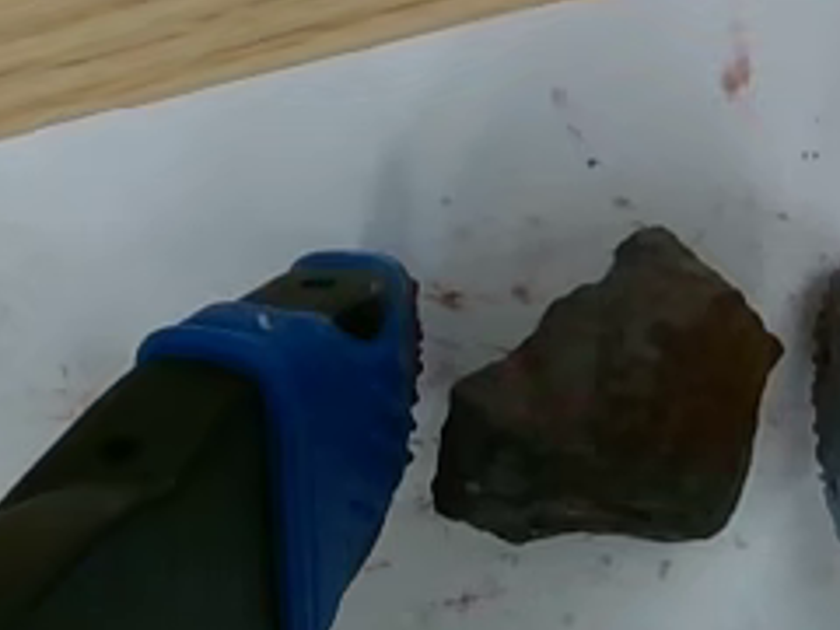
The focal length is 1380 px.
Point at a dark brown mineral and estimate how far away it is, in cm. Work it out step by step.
Location: (610, 425)
Edge pixels: (497, 534), (753, 316)
Span in the image = √((753 − 497)² + (534 − 316)²) = 336 px
Real span ≈ 3.2 cm
Depth = focal length × real span ÷ span in the image = 1380 × 3.2 ÷ 336 = 13.1 cm
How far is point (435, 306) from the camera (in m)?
0.118
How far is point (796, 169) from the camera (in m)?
0.113
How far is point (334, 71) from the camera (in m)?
0.111
